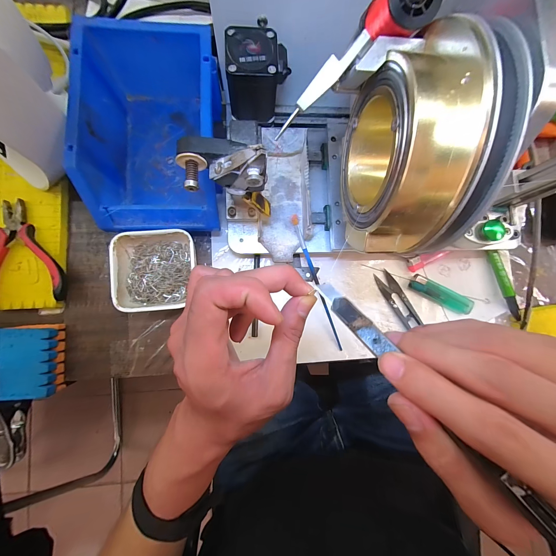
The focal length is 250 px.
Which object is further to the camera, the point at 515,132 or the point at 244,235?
the point at 244,235

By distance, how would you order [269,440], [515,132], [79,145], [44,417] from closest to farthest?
1. [515,132]
2. [79,145]
3. [269,440]
4. [44,417]

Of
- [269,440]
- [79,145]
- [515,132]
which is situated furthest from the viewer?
[269,440]

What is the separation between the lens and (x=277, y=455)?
1.211 ft

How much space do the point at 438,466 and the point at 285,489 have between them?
31.4 cm

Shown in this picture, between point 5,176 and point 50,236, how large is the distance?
3.08 inches

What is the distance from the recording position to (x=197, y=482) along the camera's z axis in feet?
0.574

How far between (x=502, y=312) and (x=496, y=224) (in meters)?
0.119

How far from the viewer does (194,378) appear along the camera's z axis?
0.118 meters

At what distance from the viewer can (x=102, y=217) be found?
9.49 inches

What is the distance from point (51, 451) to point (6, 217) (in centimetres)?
130.9

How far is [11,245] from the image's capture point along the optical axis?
258 mm

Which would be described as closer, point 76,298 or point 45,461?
point 76,298

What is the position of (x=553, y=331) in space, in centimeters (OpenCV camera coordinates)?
(34.1, 6.6, 30.6)

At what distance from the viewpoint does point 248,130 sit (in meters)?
0.173

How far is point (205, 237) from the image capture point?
0.289 metres

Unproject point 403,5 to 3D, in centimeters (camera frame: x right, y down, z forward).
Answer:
(6.0, -13.1, 11.8)

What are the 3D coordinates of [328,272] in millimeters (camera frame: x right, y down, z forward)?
(62, -6, 301)

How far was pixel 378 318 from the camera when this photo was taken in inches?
11.76

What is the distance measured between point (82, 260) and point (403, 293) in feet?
1.222

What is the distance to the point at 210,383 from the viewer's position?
122 millimetres

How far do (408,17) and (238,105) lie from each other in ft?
0.489

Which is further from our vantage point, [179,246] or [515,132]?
[179,246]
